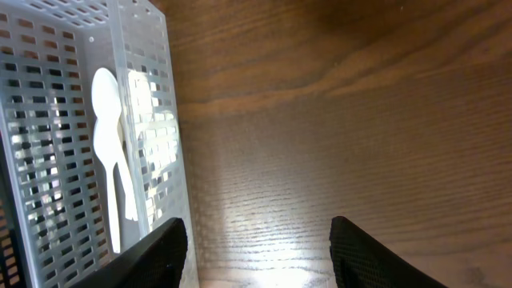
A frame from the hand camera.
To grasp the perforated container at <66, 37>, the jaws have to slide left.
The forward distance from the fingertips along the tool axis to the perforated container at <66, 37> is 230 millimetres.
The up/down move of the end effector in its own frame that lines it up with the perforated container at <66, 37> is 60 millimetres up.
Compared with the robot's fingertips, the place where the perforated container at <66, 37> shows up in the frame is higher.
